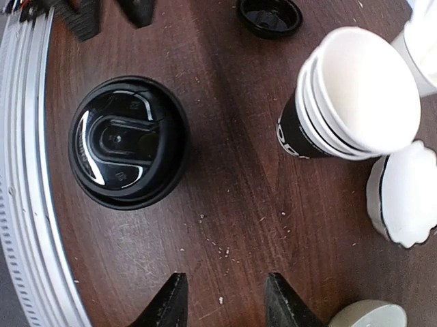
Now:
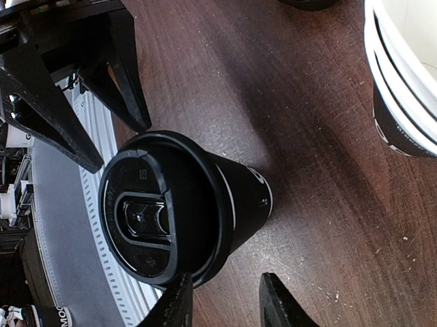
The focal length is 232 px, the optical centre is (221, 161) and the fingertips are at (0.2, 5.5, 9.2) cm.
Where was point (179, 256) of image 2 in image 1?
[158, 167]
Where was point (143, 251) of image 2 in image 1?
[113, 166]
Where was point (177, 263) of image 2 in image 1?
[154, 174]
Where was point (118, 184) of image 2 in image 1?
[103, 108]
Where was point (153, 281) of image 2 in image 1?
[117, 193]
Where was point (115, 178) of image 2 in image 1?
[101, 103]
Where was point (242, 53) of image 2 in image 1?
[193, 45]
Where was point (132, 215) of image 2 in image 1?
[108, 136]
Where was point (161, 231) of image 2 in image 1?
[138, 152]
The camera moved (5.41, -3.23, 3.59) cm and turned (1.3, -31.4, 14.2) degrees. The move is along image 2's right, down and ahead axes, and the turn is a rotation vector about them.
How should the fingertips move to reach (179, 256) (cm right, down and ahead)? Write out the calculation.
In image 1: (158, 167)
Lens distortion: small
Without the rotation = (158, 167) rotated by (-1.3, 31.4, -14.2) degrees = (291, 172)
Parallax in x = 291 - 179 = 112 px
Pixels from centre = 291 - 221 = 70 px
Depth = (focal length * move right - pixels from centre * move ahead) / parallax = (232 * 5.41 - 70 * 3.59) / 112 = (1255.12 - 251.3) / 112 = 1003.82 / 112 = 9.0 cm
Right of the camera ≈ -1.8 cm
Down from the camera ≈ 4.0 cm
Offset = (right, down, depth) - fingertips = (-1.8, 4.0, 9.0) - (0.2, 5.5, 9.2) = (-2.0, -1.5, -0.2) cm
Between the fingers? maybe
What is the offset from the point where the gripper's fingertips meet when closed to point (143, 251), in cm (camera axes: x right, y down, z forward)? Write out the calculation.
In image 1: (113, 166)
Lens distortion: significant, but it mostly cancels in the depth
Without the rotation = (113, 166) rotated by (-1.3, 31.4, -14.2) degrees = (251, 180)
Parallax in x = 251 - 143 = 108 px
Pixels from centre = 251 - 221 = 30 px
Depth = (focal length * move right - pixels from centre * move ahead) / parallax = (232 * 5.41 - 30 * 3.59) / 108 = (1255.12 - 107.7) / 108 = 1147.42 / 108 = 10.6 cm
Right of the camera ≈ -4.0 cm
Down from the camera ≈ 4.5 cm
Offset = (right, down, depth) - fingertips = (-4.0, 4.5, 10.6) - (0.2, 5.5, 9.2) = (-4.2, -1.0, 1.4) cm
Between the fingers? no
